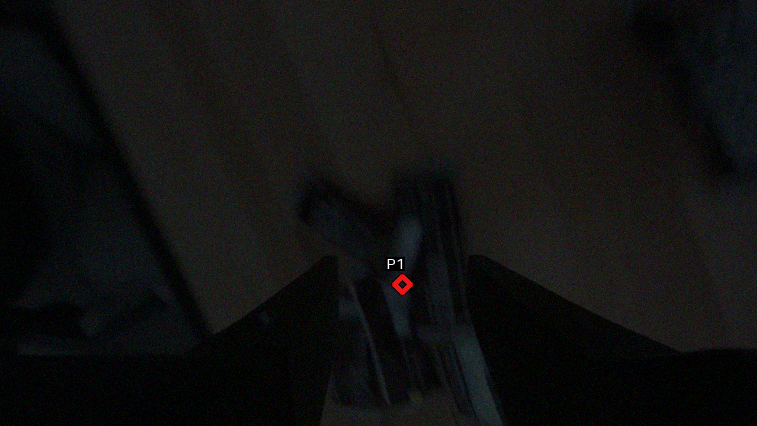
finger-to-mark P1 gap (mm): 79
